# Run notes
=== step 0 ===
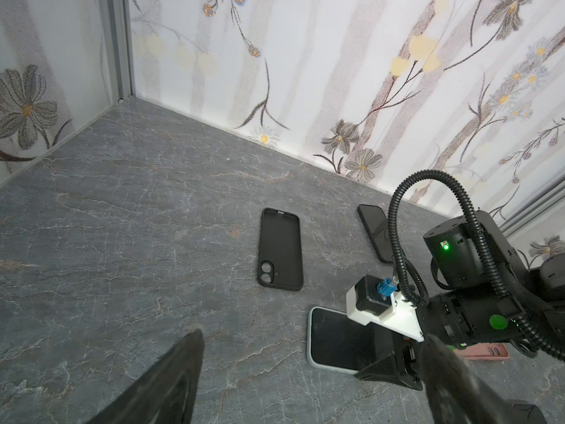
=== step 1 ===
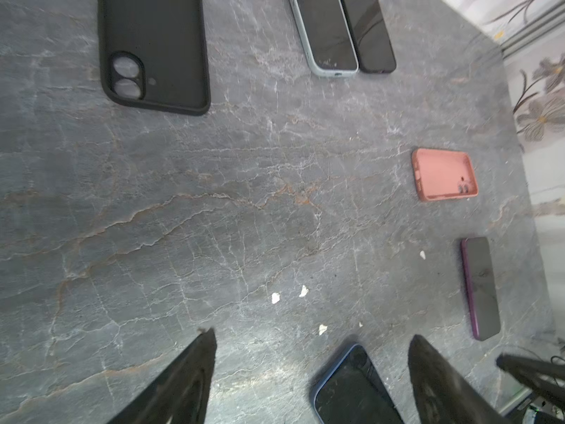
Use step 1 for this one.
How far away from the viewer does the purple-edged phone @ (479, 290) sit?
14.7 inches.

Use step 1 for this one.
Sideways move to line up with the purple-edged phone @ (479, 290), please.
Right by 10.5 inches.

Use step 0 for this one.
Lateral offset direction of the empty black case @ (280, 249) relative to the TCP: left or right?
Left.

